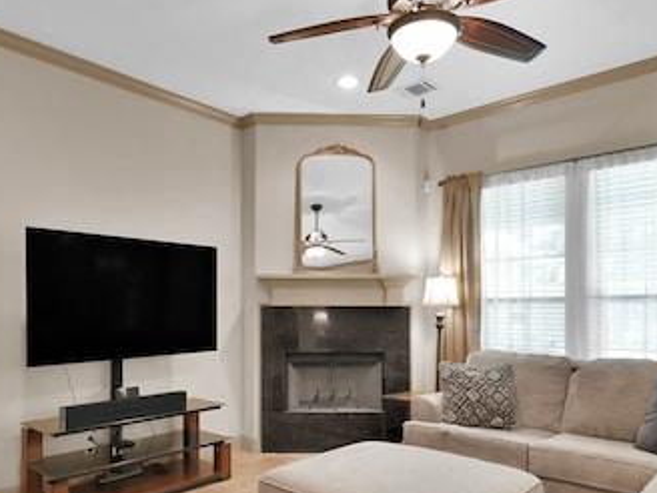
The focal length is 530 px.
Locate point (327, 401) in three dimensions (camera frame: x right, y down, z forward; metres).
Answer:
(-0.02, 1.40, 4.63)

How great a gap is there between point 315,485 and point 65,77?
3122 mm

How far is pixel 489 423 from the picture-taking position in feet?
11.4

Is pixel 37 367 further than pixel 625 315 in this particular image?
No

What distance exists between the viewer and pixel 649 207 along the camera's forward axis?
392 centimetres

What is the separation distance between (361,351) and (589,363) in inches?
69.0

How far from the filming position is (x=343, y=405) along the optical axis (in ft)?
15.0

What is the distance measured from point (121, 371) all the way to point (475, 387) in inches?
94.7

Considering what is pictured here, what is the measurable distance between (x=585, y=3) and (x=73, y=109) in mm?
3203

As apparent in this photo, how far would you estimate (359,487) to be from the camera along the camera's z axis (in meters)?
2.12

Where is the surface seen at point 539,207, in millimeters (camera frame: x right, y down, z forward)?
(1644, -275, 4389)

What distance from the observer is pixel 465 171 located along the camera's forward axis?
4.82 meters

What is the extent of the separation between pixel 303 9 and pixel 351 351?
2.66 metres

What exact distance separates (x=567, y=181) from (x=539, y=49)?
182 cm

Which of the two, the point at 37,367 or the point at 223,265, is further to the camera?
the point at 223,265

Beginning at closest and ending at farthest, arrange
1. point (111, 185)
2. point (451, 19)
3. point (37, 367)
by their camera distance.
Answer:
point (451, 19) < point (37, 367) < point (111, 185)

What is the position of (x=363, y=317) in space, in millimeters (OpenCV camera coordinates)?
(291, 642, 4629)

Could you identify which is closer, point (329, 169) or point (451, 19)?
point (451, 19)

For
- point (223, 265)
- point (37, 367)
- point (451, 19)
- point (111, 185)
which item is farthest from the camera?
point (223, 265)

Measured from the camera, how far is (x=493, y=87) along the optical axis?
434cm

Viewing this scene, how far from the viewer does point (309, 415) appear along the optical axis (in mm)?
4412

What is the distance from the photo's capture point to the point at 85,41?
3.46 m

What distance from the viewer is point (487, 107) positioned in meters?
4.70
